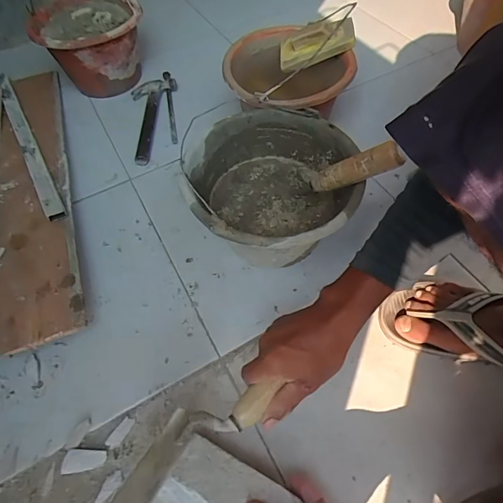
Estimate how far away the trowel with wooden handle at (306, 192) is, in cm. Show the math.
Endpoints: (211, 191), (401, 165)
Actual size ≈ 28.4 cm
Size in the image = √((401 − 211)² + (191 − 165)²) = 192 px
Focal length ≈ 380 px
Distance from the camera = focal length × actual size ÷ size in the image = 380 × 28.4 ÷ 192 = 56.2 cm
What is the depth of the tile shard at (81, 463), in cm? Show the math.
Endpoints: (61, 463), (107, 458)
Actual size ≈ 5.7 cm
Size in the image = √((107 − 61)² + (463 − 458)²) = 46 px
Distance from the camera = focal length × actual size ÷ size in the image = 380 × 5.7 ÷ 46 = 47.1 cm
